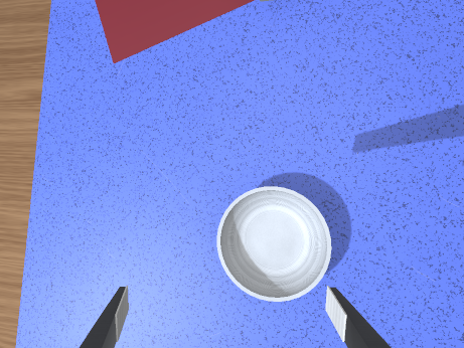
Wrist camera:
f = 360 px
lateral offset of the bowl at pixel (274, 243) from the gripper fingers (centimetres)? right by 4.9
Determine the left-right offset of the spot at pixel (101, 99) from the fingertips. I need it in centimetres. left by 11.3
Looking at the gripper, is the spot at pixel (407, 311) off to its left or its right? right
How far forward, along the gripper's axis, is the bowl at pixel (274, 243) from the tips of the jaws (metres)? 0.145
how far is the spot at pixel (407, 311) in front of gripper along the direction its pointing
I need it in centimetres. 11.0
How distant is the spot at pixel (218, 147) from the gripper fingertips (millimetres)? 188
